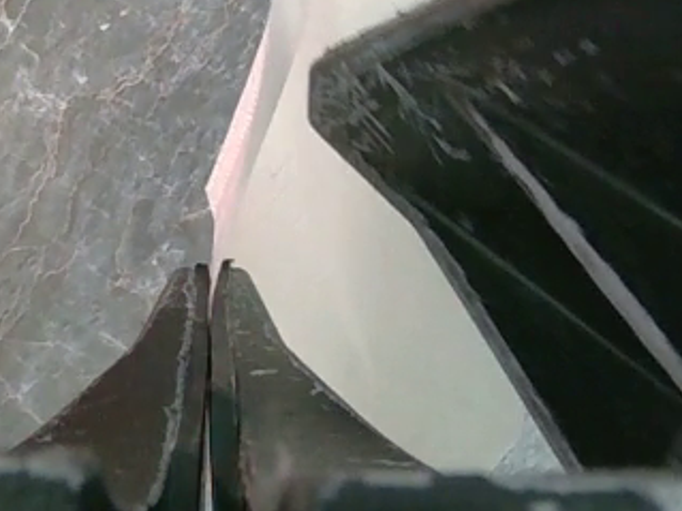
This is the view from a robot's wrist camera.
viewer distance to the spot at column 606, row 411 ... 10.9 cm
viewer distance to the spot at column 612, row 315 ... 10.8 cm
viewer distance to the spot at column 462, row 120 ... 11.4 cm
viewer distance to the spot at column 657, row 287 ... 9.8 cm
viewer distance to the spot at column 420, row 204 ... 12.9 cm
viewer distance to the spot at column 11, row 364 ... 35.5 cm
